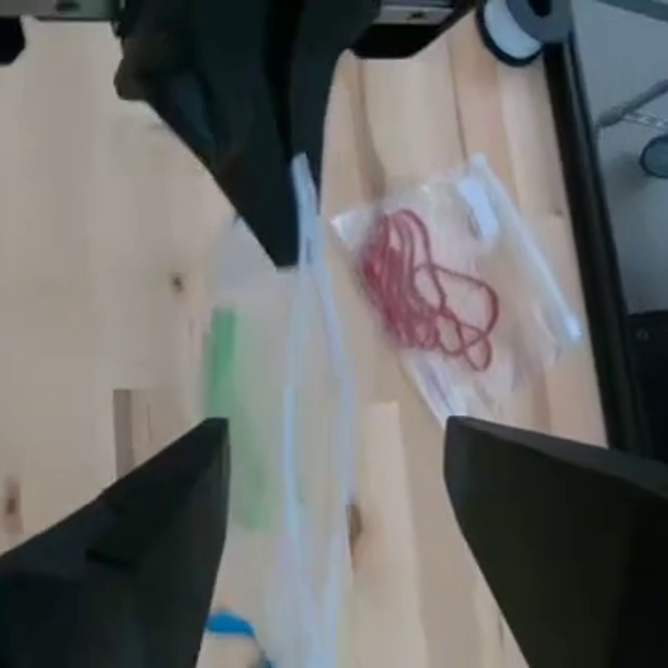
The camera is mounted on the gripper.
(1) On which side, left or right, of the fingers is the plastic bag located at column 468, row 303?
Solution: Pretty sure it's right.
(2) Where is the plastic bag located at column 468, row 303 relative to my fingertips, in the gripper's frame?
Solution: It's 4.7 in to the right, 2.7 in down and 12.0 in forward.
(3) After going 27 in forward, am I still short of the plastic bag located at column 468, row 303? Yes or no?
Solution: No
